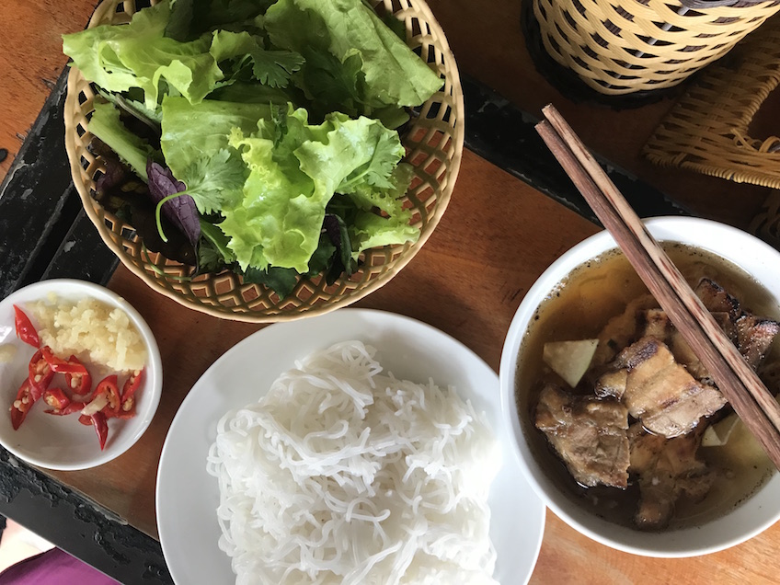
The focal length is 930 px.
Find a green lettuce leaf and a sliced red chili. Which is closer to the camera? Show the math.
Green lettuce leaf: pixel (301, 182), depth ≈ 41.3 cm
Sliced red chili: pixel (40, 373), depth ≈ 50.1 cm
Comparison: 41.3 < 50.1
Closer to the camera: green lettuce leaf
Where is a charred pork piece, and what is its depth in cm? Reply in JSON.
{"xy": [664, 389], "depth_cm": 46.0}
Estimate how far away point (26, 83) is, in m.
0.51
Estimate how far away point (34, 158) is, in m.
0.51
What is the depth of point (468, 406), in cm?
49.5
